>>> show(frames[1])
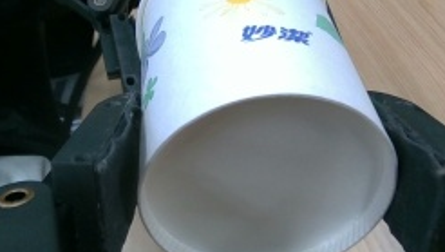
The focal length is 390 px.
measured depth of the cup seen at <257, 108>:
0.069 m
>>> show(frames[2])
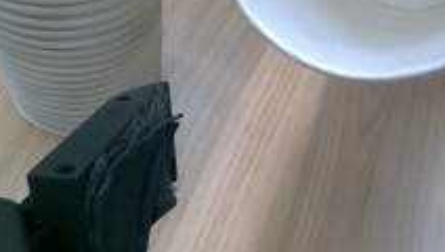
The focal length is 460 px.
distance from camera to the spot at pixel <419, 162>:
0.245 m
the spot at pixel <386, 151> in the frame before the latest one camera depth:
0.076 m
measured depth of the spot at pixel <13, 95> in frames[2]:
0.226 m
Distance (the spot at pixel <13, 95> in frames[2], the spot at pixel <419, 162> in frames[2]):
0.208 m
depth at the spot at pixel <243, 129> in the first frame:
0.072 m
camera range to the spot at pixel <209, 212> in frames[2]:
0.222 m
